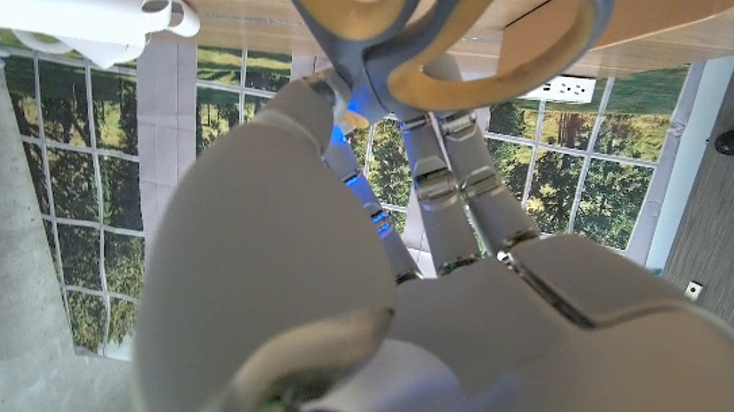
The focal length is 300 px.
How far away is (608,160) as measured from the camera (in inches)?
27.63

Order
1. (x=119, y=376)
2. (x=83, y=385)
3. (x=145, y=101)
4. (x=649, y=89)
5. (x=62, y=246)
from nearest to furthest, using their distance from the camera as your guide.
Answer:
(x=649, y=89), (x=145, y=101), (x=62, y=246), (x=83, y=385), (x=119, y=376)

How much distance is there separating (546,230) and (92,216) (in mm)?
1225

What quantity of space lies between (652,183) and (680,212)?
0.854 metres

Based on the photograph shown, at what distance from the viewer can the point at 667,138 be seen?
65.6cm

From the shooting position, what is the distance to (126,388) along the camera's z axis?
132.7cm

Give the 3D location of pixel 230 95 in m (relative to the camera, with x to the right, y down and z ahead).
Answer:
(-0.339, -0.253, 0.746)

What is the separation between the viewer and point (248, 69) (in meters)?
0.730

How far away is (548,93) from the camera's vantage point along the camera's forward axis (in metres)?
0.635

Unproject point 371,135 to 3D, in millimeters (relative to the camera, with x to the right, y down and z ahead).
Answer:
(10, -157, 728)

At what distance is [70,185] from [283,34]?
766 millimetres

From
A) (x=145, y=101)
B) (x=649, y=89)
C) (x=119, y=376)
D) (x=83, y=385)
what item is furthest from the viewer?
(x=119, y=376)

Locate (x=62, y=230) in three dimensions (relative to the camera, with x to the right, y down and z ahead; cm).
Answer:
(-87.3, 6.4, 86.9)

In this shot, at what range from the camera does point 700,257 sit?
119.6cm

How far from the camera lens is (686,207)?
4.043 feet

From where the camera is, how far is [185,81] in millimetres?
746

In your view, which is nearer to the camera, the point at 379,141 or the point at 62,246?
the point at 379,141

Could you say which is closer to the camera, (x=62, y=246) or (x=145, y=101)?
(x=145, y=101)

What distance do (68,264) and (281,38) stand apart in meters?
0.912

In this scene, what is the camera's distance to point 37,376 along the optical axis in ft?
3.143

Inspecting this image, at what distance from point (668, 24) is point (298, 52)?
656mm

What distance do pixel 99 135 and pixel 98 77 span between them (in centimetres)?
13.5

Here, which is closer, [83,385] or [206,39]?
[206,39]
